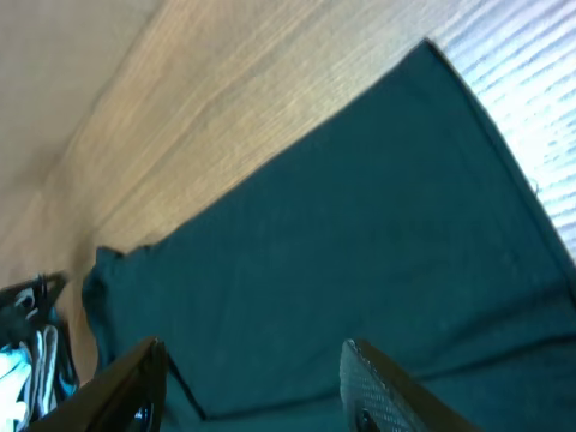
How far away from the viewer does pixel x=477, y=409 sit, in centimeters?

28.6 cm

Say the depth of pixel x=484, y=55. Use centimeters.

27.1 cm

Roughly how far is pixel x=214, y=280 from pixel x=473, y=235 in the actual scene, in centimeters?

26.7 cm

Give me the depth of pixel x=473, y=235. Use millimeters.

282 mm

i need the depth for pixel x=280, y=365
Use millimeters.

386 mm

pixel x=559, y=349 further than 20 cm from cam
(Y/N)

Y

